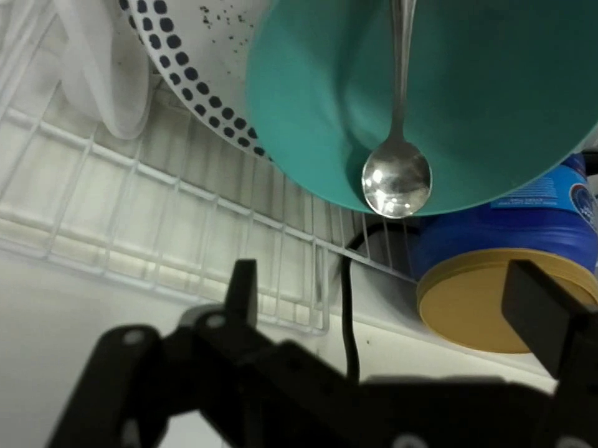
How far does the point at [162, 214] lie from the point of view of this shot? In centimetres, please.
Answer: It's roughly 36.0 centimetres from the lens.
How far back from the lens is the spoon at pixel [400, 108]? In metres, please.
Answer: Somewhere near 0.265 metres.
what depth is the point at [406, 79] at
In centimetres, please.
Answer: The point at [406, 79] sits about 25.7 centimetres away.
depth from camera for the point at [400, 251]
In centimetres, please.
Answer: It's roughly 49.9 centimetres from the lens.
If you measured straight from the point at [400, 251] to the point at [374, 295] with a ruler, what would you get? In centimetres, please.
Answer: Looks like 6.2 centimetres.
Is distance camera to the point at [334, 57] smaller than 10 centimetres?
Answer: No
